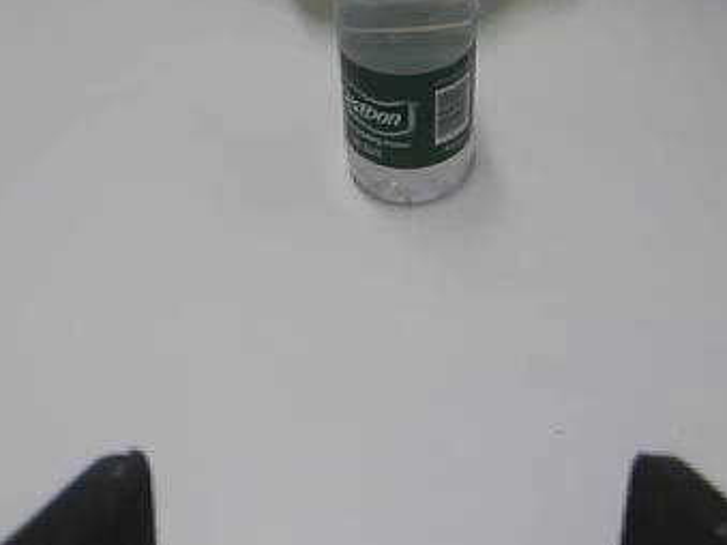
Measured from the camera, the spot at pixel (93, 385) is 42.4 centimetres away.
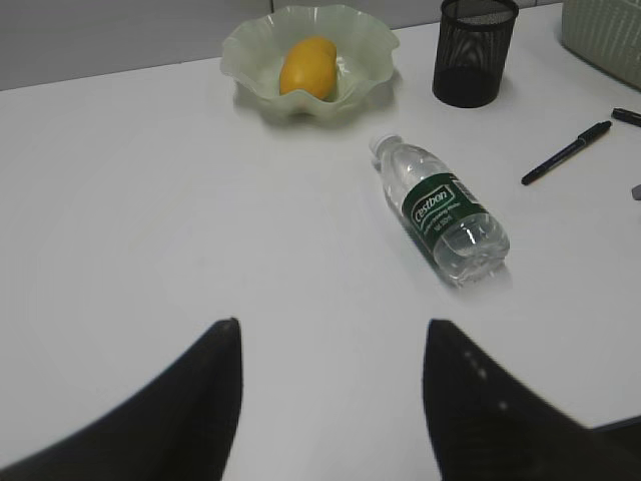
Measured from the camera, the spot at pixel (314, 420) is 34.9 centimetres away.
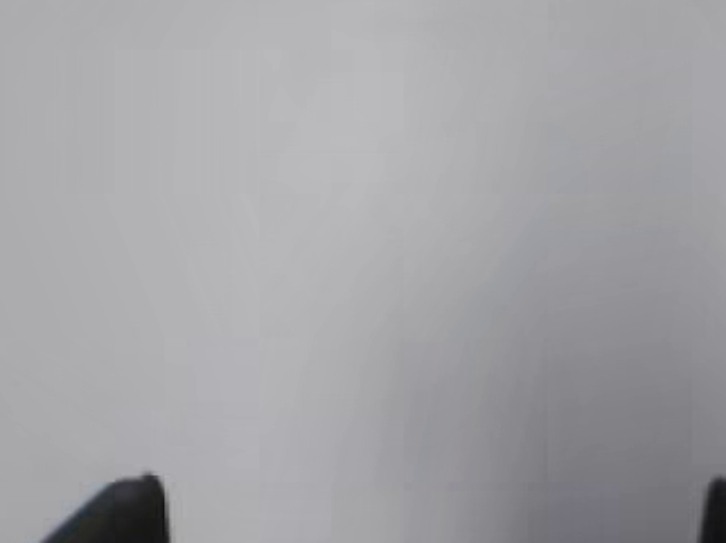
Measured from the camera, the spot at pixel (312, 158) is 34.4 centimetres away.
